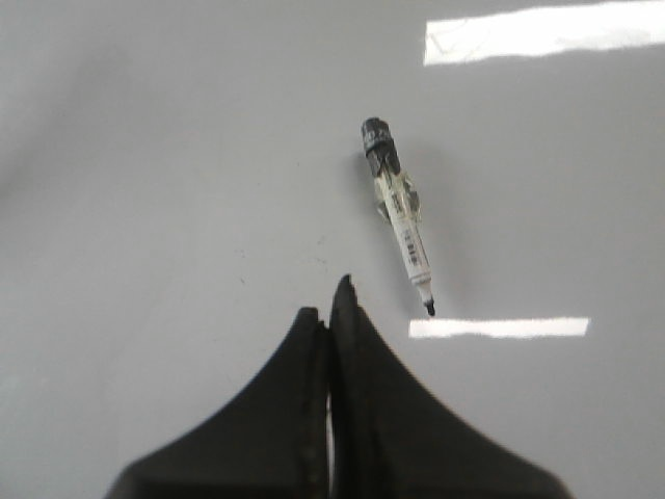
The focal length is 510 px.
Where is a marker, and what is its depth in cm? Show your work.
Pixel: (398, 203)
Opposite edges: (366, 121), (430, 288)
Size in pixels = √((430 − 366)² + (288 − 121)²) = 179 px
True size ≈ 12.0 cm
Distance from the camera = focal length × true size ÷ size in pixels = 510 × 12.0 ÷ 179 = 34.2 cm
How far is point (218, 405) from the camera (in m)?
0.337
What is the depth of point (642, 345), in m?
0.327
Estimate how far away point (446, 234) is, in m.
0.356
